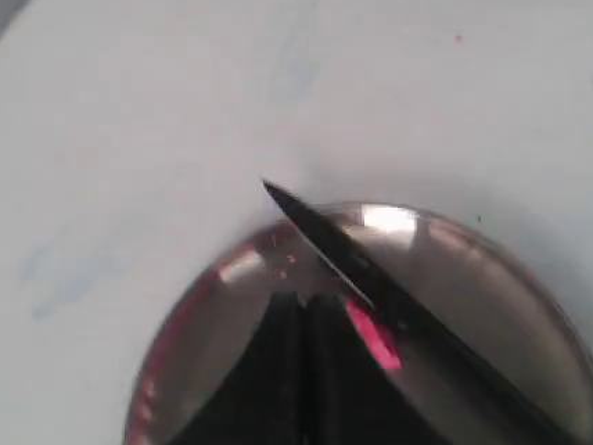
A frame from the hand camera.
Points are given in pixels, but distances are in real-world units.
How distant is pixel 345,228 from pixel 311,142?
86 millimetres
Measure how far pixel 160,355 and pixel 385,4 are from each other.
330 millimetres
For this image, is pixel 160,355 less than 220 millimetres away from the camera?
No
What's the camera depth reading for pixel 590,427?
359 millimetres
Of pixel 385,4 and pixel 94,384, is the latter farther from the camera?
No
Any idea how far pixel 94,384 is from pixel 590,427?
293 millimetres
Find the distance between pixel 311,142 and the camera.
501 millimetres
